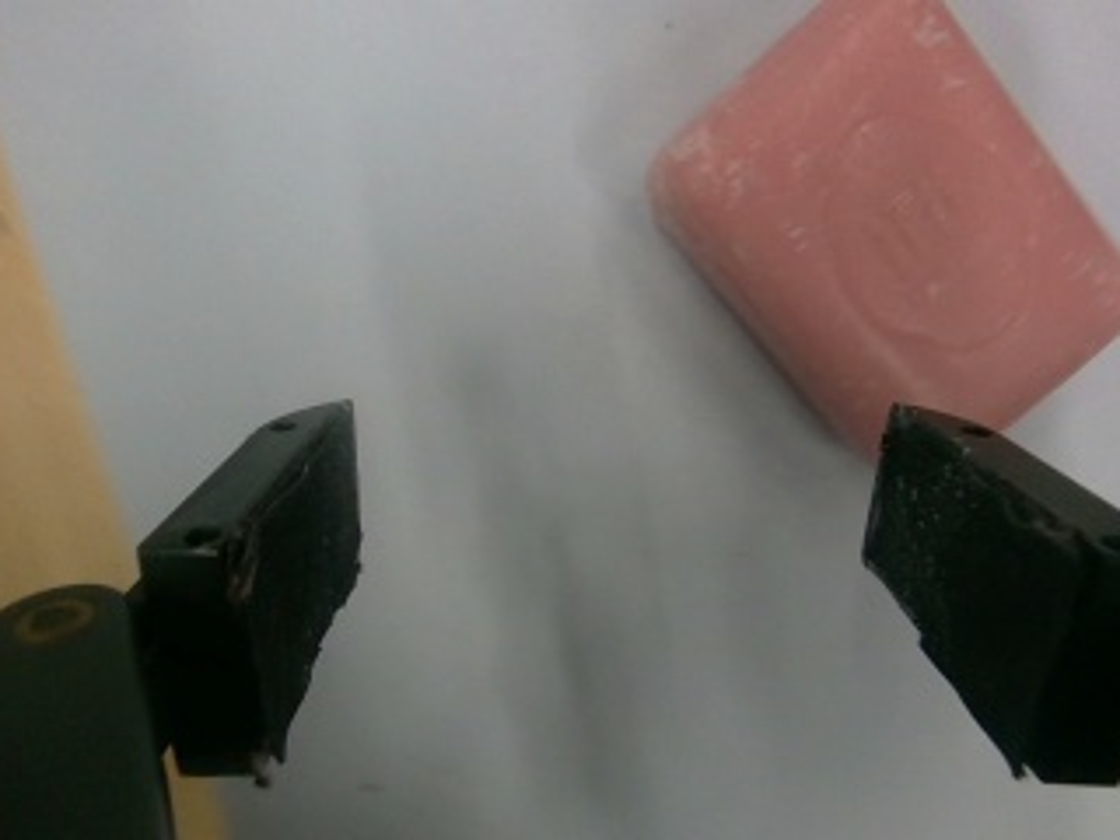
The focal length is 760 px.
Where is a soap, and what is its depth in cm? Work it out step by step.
Location: (897, 246)
Endpoints: (757, 60), (1038, 400)
Size in pixels = √((1038 - 757)² + (400 - 60)²) = 441 px
Physical size ≈ 7.8 cm
Depth = focal length · physical size / size in pixels = 760 · 7.8 / 441 = 13.4 cm
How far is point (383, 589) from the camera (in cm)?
16.3
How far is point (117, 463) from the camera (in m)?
0.15
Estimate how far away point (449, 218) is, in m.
0.15
